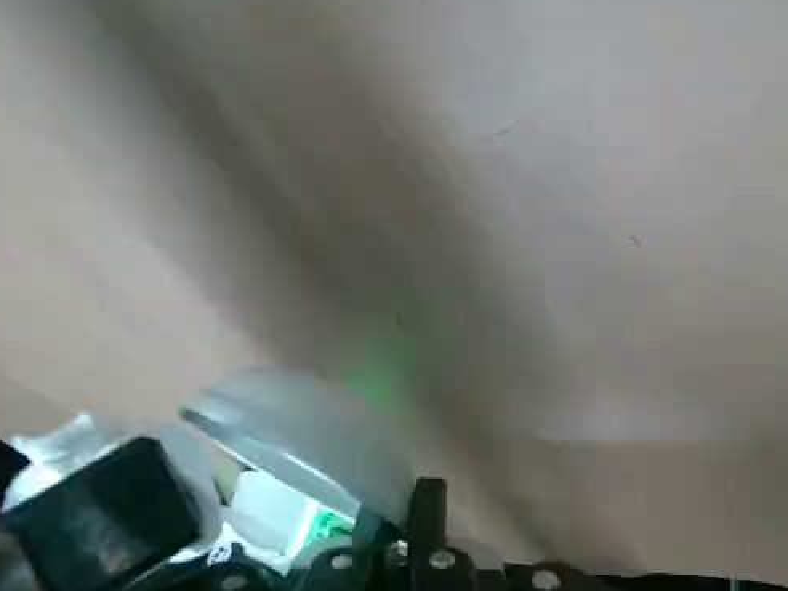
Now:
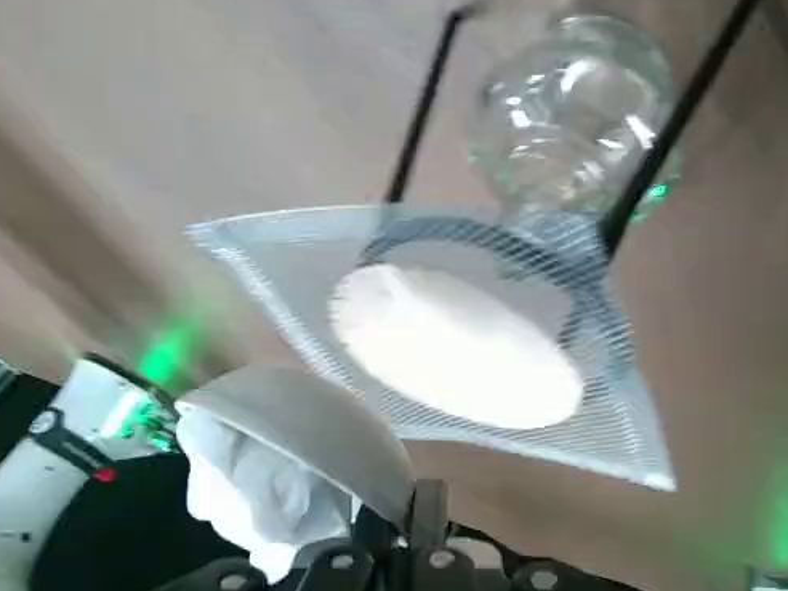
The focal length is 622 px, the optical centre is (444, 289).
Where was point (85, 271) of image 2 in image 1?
[302, 333]
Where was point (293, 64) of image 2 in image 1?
out of view
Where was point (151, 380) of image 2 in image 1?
hidden
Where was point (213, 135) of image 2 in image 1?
out of view
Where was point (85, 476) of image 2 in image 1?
out of view
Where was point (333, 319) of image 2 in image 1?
out of view
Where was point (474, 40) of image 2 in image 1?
out of view
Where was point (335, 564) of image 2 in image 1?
on the gripper
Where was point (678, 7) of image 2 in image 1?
out of view
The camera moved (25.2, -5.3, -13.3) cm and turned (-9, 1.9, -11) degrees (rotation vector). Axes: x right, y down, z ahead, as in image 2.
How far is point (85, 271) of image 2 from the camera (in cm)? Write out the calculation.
Same point in image 1: (302, 333)
Lens distortion: small
With the camera's turn undone = (302, 333) rotated by (9, -1.9, 11) degrees = (283, 205)
Shift in x = 283 - 85 = 198 px
Pixels from centre = 283 - 444 = -161 px
Depth = (focal length * move right - pixels from centre * move ahead) / shift = (622 * 25.2 - (-161) * (-13.3)) / 198 = (15674.4 - 2141.3) / 198 = 13533.1 / 198 = 68.3 cm
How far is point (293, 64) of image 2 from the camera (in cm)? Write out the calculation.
Same point in image 1: out of view, so can't triangulate
Depth by eye ~ 30.4 cm
